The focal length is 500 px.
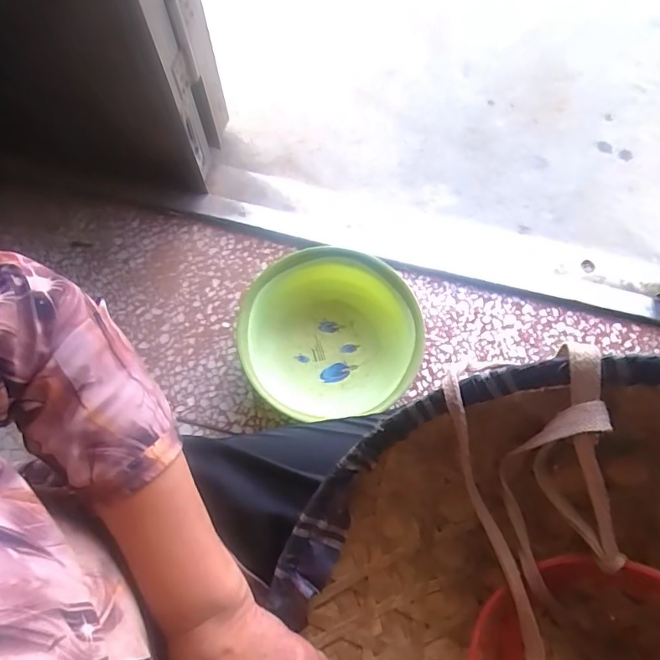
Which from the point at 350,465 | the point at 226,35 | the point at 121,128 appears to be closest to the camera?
the point at 350,465

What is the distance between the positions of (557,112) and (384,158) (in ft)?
1.293

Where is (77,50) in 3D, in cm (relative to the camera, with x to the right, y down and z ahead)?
(-35.3, -39.0, 70.8)

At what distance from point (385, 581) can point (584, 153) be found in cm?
97.1

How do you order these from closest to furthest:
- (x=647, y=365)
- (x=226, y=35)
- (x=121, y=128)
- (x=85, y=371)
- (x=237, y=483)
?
(x=647, y=365) < (x=85, y=371) < (x=237, y=483) < (x=226, y=35) < (x=121, y=128)

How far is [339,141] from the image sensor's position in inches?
38.29

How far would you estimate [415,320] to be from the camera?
81.3 centimetres

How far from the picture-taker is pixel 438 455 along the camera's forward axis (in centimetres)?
34.1

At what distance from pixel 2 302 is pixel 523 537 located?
1.144ft

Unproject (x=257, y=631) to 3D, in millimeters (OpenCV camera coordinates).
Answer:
(-47, 195, 326)

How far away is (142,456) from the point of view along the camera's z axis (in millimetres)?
315

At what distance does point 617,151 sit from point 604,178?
0.088 metres

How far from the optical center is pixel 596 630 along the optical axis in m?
0.398

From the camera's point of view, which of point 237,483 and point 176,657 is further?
point 237,483

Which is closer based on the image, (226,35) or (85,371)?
(85,371)

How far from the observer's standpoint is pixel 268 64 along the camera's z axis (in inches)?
34.20

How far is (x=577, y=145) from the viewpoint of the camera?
1030mm

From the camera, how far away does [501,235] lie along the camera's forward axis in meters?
0.967

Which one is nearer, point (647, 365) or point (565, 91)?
point (647, 365)

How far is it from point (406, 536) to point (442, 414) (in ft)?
0.346

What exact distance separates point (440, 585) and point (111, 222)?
757 millimetres

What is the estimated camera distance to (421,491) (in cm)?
35.9

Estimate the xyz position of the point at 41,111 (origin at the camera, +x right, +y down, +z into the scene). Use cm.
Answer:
(-53.1, -40.3, 93.2)
